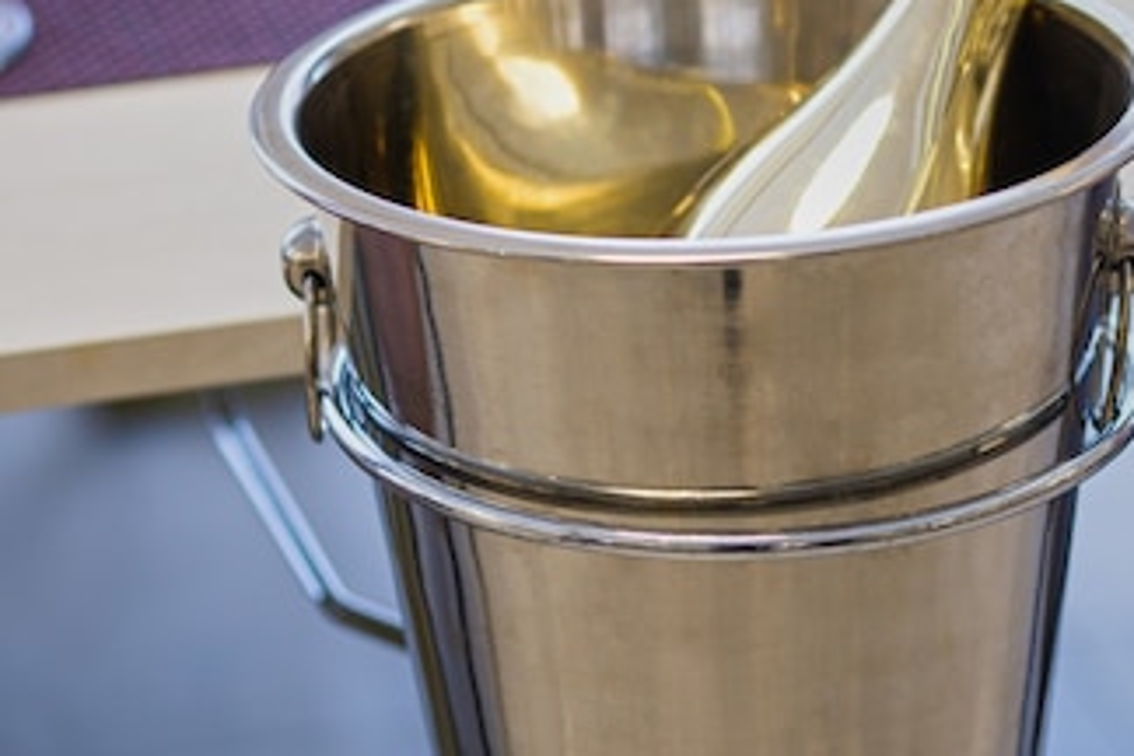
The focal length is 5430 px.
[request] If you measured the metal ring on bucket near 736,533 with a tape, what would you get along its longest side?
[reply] Somewhere around 6.7 inches.
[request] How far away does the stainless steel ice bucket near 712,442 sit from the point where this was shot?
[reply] It's about 46.6 inches away.
